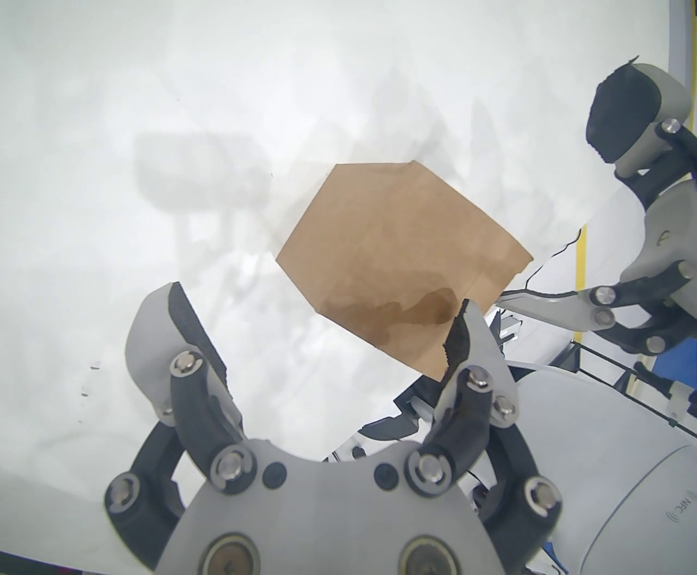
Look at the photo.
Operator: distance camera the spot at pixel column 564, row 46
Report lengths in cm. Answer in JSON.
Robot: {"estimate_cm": 22}
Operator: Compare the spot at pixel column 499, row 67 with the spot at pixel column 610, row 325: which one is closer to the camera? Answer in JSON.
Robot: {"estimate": "spot at pixel column 610, row 325"}
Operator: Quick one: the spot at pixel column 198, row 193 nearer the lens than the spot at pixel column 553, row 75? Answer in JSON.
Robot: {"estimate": true}
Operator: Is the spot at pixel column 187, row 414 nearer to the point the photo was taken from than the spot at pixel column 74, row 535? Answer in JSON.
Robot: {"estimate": true}
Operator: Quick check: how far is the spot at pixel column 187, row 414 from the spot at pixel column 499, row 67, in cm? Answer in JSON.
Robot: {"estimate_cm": 31}
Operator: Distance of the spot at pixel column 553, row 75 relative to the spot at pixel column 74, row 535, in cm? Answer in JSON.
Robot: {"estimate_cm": 62}
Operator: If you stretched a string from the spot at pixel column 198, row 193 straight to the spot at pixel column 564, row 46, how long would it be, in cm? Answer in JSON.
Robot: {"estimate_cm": 35}
